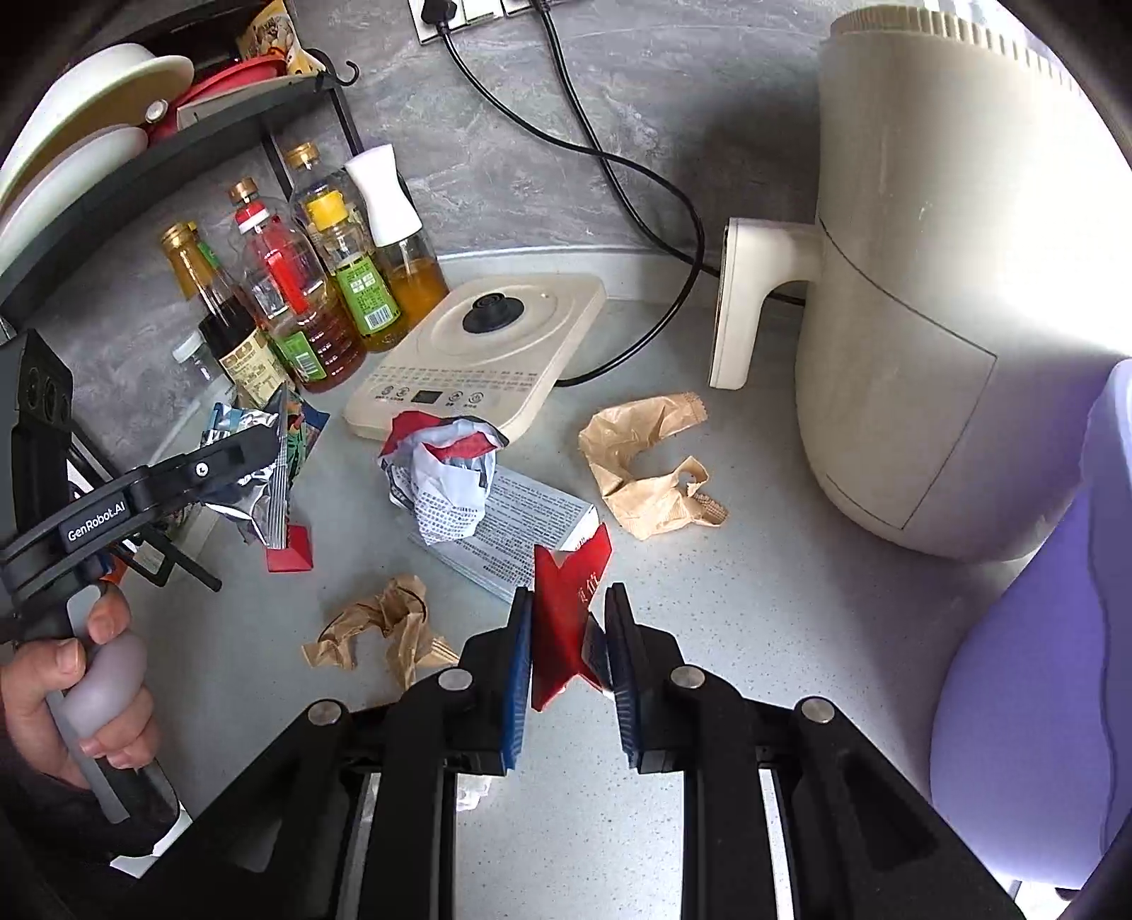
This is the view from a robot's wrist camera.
Q1. Is the crumpled red-and-white wrapper at x=443, y=475 too broad to fit between fingers with a 5 centimeters opening? Return a boolean.
A1. True

Q2. Which side is the smaller brown wad at x=383, y=623 on compared to the small red wrapper at x=567, y=616 in the image, right or left?
A2. Left.

Q3. When the flat cream hotplate at x=489, y=347 is moved over to the printed white box at x=517, y=531, does it end up farther from the camera or closer to it?
A3. Closer.

